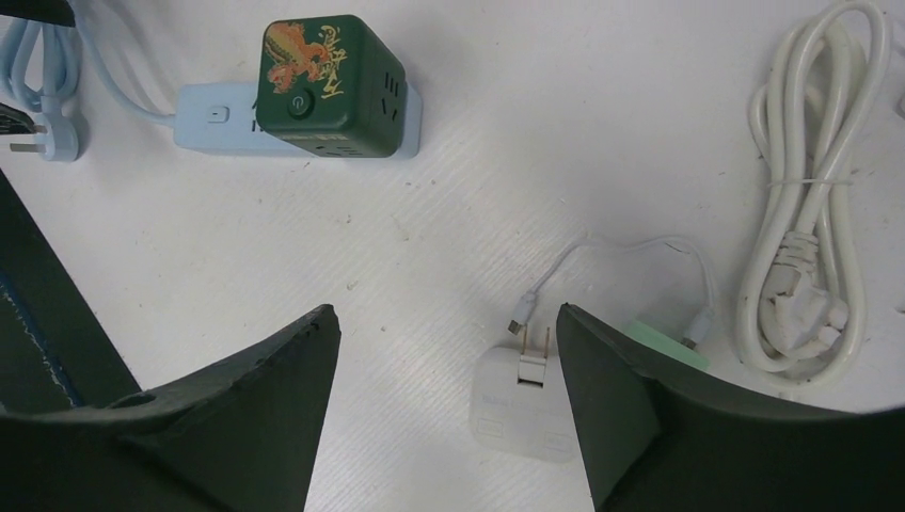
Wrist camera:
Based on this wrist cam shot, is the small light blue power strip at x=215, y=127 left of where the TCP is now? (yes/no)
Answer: Yes
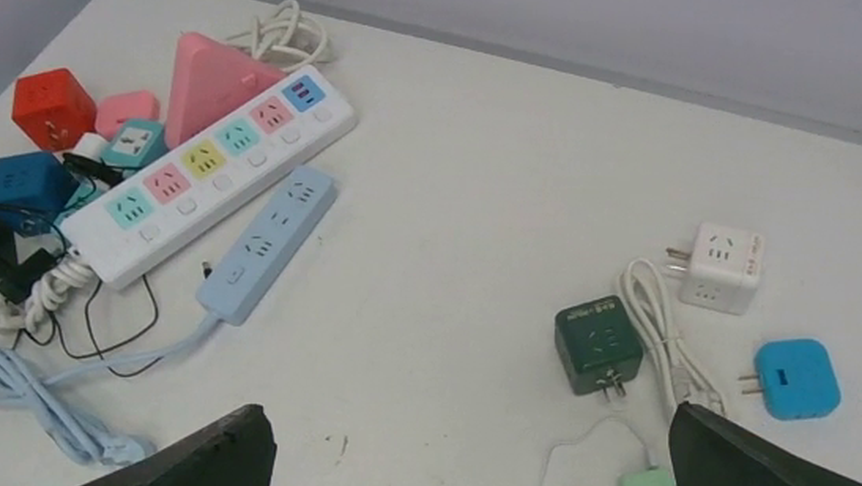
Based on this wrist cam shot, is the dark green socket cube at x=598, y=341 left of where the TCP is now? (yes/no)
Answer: No
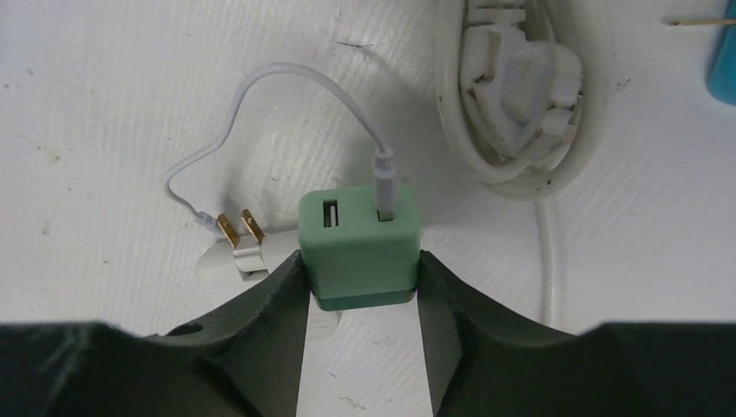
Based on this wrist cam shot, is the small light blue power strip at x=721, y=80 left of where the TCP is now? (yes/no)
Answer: No
